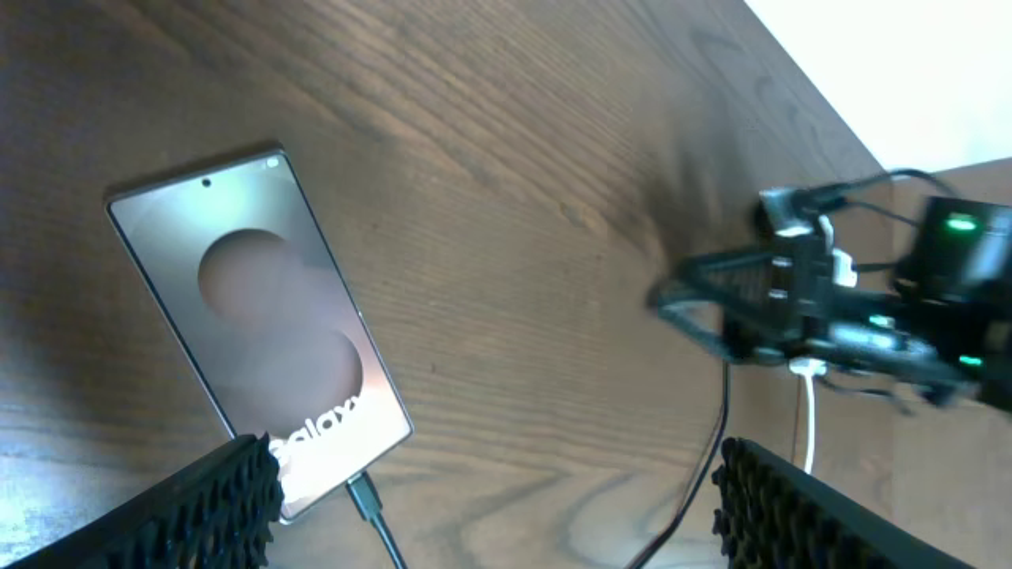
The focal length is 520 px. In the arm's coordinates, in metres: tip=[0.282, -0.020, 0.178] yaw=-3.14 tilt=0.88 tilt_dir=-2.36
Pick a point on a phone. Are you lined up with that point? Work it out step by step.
Phone: at (215, 226)
Spot straight below the gripper: (246, 391)
Error right in the image ≈ -0.018 m
Error up in the image ≈ 0.072 m
Image right, in the arm's axes = (cos(yaw), sin(yaw)) = (cos(-3.14), sin(-3.14)) = (-1.000, -0.002)
Image up, in the arm's axes = (-sin(yaw), cos(yaw)) = (0.002, -1.000)
Move = error right × image right + error up × image up = -0.018 × (-1.000, -0.002) + 0.072 × (0.002, -1.000) = (0.018, -0.072) m
Goal = tip + move = (0.282, -0.020) + (0.018, -0.072) = (0.300, -0.092) m
Length of the move = √(0.018² + (-0.072)²) = 0.074 m
Lined up (within 0.02 m)? 0.074 ≥ 0.02, so no
